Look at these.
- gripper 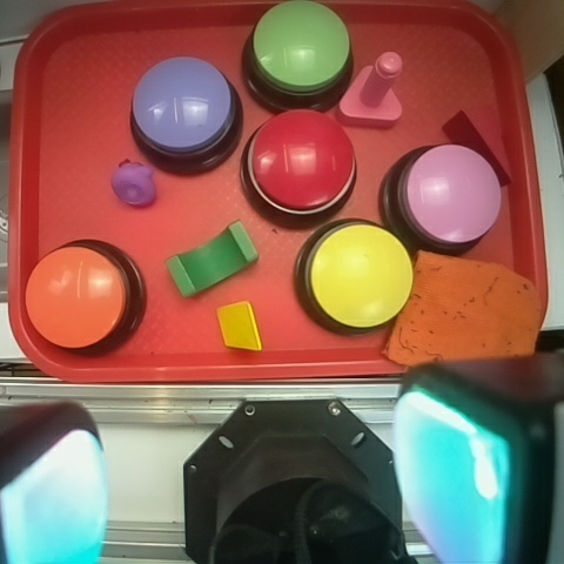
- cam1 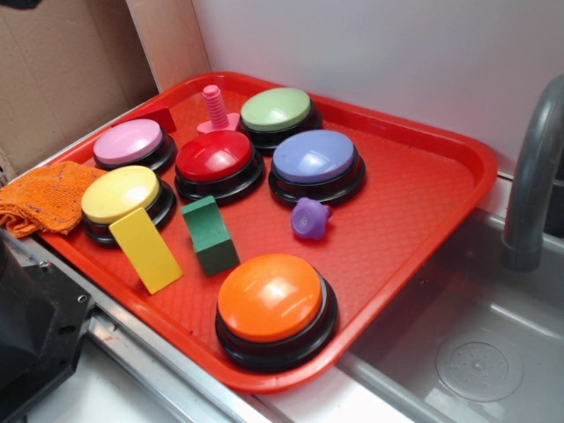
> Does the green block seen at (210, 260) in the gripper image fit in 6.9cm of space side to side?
yes
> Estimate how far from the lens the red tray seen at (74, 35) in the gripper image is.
30.5cm
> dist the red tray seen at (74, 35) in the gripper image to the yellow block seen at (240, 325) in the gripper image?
27.7cm
